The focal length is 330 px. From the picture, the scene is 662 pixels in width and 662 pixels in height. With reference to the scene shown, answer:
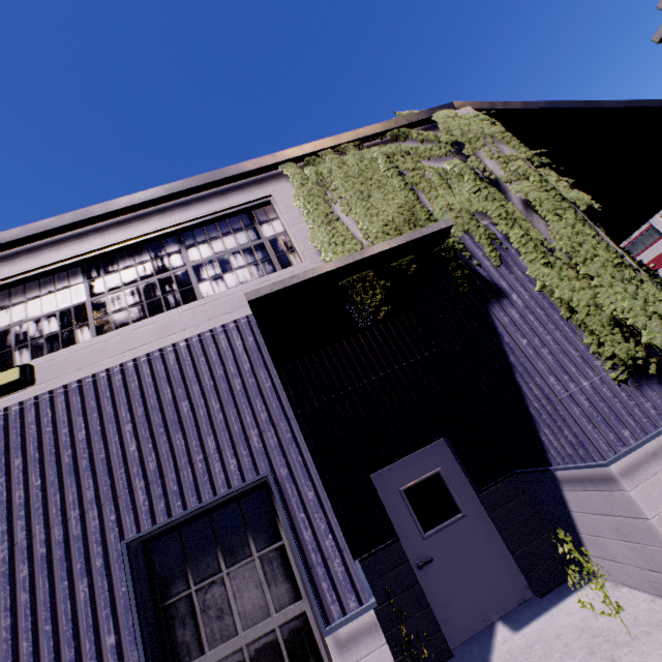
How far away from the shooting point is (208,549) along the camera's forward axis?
3.46 m

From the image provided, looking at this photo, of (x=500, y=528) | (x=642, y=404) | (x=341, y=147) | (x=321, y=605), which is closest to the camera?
(x=321, y=605)

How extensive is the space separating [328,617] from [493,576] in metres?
3.34

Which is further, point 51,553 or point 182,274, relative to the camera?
point 182,274

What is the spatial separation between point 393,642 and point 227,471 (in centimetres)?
322

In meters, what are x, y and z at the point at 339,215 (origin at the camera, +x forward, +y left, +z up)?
(5.30, -0.14, 1.85)

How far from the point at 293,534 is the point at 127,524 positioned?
172cm

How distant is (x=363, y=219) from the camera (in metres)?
5.12

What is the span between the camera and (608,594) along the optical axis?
4.22m

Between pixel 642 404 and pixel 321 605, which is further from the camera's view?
pixel 642 404

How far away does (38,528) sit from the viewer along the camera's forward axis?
3.40 metres

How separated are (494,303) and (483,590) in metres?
4.29

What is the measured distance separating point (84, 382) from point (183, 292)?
5.47ft

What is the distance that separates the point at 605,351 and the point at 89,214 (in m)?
7.57

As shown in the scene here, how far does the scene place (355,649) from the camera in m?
3.02

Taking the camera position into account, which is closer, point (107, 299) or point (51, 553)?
point (51, 553)

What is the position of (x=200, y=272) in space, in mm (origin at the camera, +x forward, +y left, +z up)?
(4973, 1966, 878)

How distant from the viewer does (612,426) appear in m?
3.91

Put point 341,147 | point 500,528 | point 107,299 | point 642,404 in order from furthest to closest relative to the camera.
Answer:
point 341,147
point 500,528
point 107,299
point 642,404

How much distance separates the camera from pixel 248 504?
144 inches

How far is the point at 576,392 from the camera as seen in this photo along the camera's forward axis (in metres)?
4.08

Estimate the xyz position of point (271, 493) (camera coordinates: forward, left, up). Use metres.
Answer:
(3.61, 0.65, -1.78)

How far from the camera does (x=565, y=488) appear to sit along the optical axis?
14.9 ft
